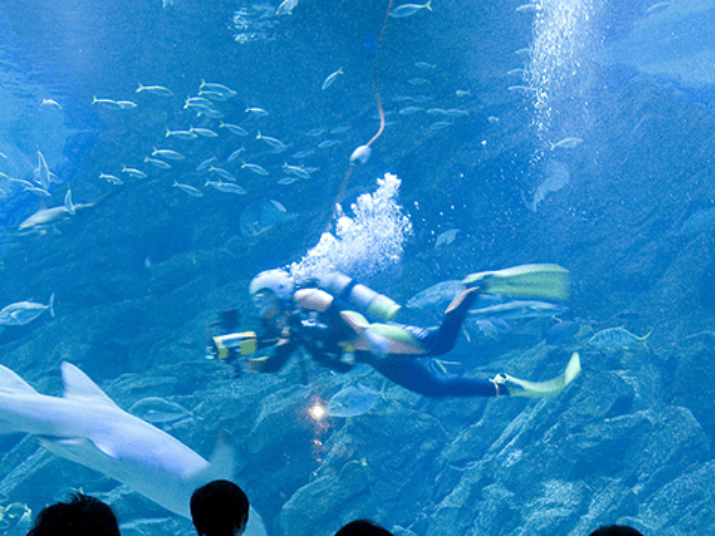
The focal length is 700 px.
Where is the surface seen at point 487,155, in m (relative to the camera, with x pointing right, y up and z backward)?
(2.71, 2.37, -15.28)

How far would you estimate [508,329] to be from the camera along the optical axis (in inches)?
558

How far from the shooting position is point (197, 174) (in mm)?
16145

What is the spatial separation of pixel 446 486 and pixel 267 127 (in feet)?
32.4

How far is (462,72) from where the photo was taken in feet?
49.6

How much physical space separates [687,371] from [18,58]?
15531 millimetres

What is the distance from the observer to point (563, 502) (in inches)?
425

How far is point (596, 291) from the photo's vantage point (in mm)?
14728

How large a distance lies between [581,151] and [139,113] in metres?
10.6

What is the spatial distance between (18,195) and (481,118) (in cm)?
1226

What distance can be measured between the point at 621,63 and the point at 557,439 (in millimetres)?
8665

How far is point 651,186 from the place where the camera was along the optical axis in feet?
54.3

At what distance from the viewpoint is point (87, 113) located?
56.4ft

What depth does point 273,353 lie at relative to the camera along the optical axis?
931cm

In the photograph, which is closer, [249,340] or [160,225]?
[249,340]

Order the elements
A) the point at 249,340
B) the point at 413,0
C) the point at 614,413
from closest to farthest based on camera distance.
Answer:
the point at 249,340 < the point at 614,413 < the point at 413,0

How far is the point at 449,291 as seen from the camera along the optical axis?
40.6 feet

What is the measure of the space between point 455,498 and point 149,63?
12.2 m

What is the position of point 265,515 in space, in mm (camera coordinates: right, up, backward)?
(-1448, -3873, -10617)

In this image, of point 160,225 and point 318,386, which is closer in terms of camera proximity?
point 318,386

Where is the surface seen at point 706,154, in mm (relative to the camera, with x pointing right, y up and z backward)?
(8049, 2613, -17157)

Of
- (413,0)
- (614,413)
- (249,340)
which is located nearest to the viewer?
(249,340)
